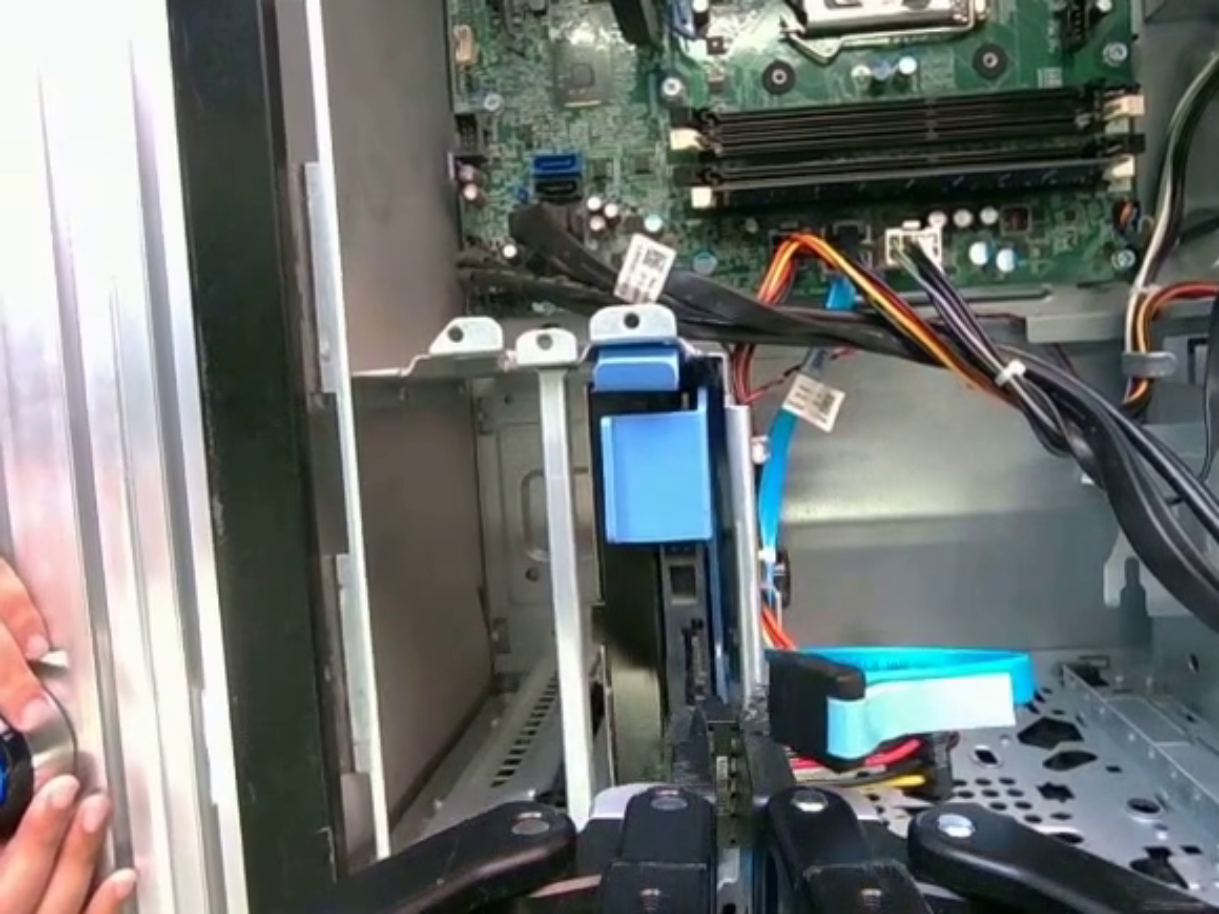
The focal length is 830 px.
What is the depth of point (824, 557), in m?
0.330
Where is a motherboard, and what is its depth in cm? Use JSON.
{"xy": [711, 78], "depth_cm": 30.5}
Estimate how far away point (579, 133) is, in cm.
30.9
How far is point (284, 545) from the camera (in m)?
0.159
